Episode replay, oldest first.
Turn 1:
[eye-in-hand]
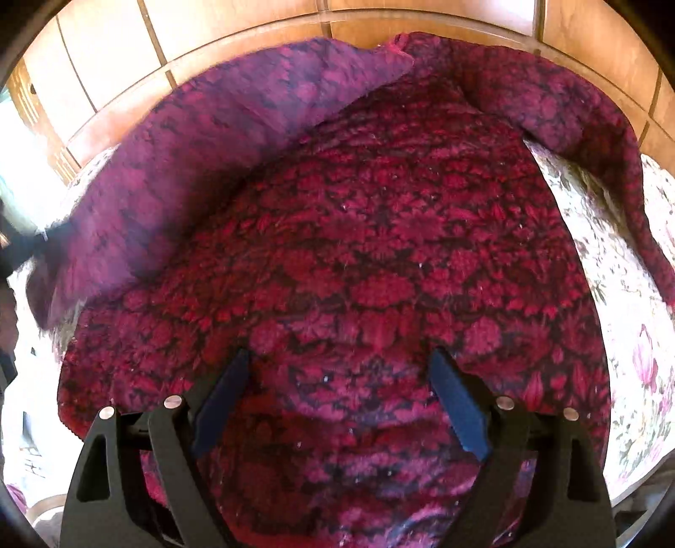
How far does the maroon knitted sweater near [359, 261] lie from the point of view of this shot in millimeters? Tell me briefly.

Maybe 140 millimetres.

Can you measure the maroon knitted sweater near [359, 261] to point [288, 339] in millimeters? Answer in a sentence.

They're about 56 millimetres apart.

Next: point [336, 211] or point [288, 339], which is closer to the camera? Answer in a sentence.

Point [288, 339] is in front.

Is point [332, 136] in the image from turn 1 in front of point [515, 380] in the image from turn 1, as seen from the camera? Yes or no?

no

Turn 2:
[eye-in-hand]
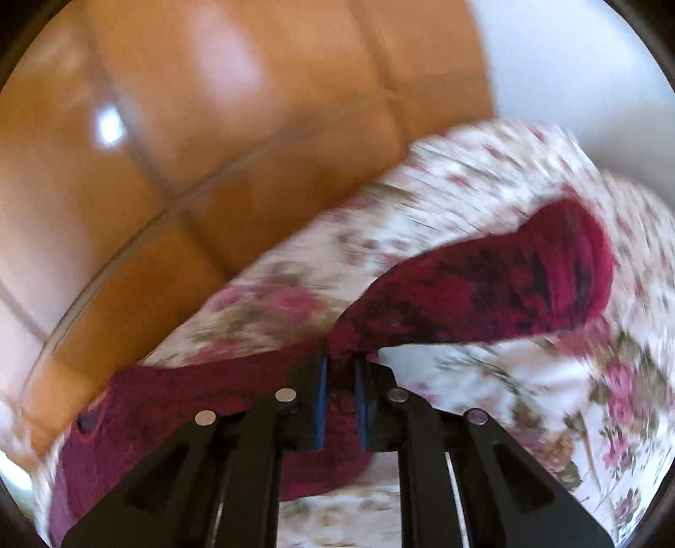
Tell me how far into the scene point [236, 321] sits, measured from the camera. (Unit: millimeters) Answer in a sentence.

It's about 267 millimetres away.

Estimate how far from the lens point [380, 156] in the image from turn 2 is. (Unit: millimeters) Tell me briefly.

Somewhere near 399 millimetres.

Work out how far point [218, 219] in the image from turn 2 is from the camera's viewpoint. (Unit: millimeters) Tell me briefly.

About 330 millimetres.

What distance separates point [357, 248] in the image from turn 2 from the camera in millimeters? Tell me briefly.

286 millimetres, roughly.

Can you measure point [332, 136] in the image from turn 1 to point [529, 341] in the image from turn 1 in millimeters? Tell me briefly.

Estimated: 204 millimetres.

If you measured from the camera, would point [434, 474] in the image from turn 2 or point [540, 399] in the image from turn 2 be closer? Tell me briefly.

Point [434, 474] in the image from turn 2, I think.

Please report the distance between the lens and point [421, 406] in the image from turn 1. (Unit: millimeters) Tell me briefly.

Somewhere near 101 millimetres.

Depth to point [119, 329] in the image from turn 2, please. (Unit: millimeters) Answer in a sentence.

It's about 318 millimetres away.

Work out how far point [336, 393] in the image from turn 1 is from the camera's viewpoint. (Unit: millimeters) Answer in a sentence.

I'd estimate 109 millimetres.

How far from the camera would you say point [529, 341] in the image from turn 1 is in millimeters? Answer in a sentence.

Its depth is about 104 millimetres.

